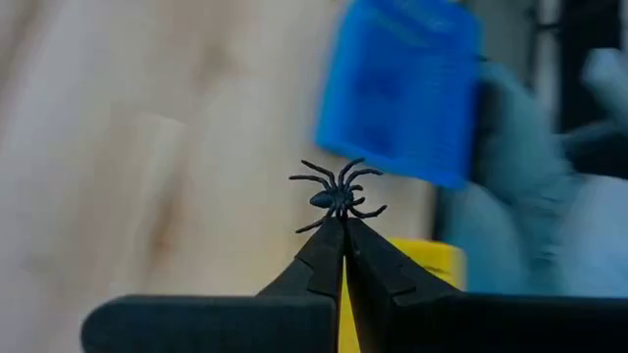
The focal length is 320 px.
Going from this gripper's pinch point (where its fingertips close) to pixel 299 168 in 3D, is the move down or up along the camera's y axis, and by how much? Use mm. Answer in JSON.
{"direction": "up", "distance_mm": 28}

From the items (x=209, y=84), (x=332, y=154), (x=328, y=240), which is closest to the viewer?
(x=328, y=240)

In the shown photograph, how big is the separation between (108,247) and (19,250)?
4.1cm

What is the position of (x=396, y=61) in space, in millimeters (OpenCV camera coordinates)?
(77, -114, 305)

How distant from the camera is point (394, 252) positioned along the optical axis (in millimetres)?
77

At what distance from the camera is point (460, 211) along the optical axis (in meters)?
0.314

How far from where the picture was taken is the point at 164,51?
8.44 inches

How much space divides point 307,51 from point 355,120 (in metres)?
0.070

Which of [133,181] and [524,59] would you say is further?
[524,59]

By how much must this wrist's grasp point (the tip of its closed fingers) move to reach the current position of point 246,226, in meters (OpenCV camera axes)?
(-0.060, 0.014, 0.120)

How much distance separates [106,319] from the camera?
0.112ft

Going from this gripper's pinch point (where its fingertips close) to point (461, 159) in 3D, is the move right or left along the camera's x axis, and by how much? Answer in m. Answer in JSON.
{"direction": "right", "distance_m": 0.104}

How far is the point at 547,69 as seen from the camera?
2.000 m

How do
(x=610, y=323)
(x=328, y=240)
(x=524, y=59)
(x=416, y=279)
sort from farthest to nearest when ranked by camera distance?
(x=524, y=59), (x=328, y=240), (x=416, y=279), (x=610, y=323)

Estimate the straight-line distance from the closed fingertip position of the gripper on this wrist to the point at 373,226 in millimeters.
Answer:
173

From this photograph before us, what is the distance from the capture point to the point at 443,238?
1.021 ft

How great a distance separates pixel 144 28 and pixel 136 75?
33mm

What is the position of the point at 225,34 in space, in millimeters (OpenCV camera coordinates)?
(-68, -107, 234)

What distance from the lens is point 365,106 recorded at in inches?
11.16

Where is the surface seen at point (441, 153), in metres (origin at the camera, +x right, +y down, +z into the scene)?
(0.103, -0.022, 0.262)

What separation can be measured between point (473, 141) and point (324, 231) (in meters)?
0.246

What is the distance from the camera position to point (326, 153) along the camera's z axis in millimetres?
264

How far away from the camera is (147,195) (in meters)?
0.203

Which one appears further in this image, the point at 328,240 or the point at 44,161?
the point at 44,161

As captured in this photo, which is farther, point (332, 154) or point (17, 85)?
point (332, 154)

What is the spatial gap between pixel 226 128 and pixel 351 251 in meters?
0.171
